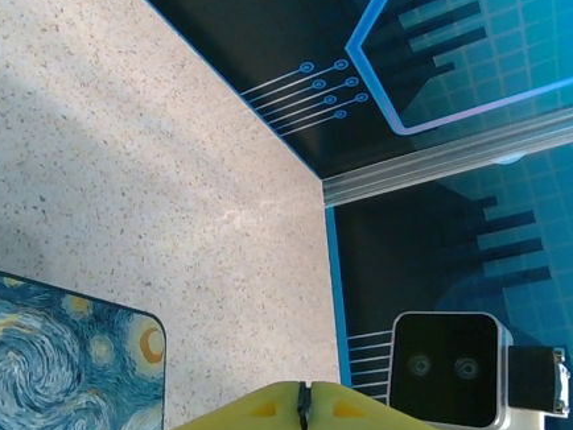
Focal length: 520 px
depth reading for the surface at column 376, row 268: 82.2 centimeters.
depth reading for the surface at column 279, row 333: 58.6 centimeters.
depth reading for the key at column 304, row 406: 7.9 centimeters.
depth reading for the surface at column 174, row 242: 45.5 centimeters.
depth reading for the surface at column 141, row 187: 43.3 centimeters.
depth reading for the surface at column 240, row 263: 54.9 centimeters.
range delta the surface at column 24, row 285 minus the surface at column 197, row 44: -36.1 centimeters.
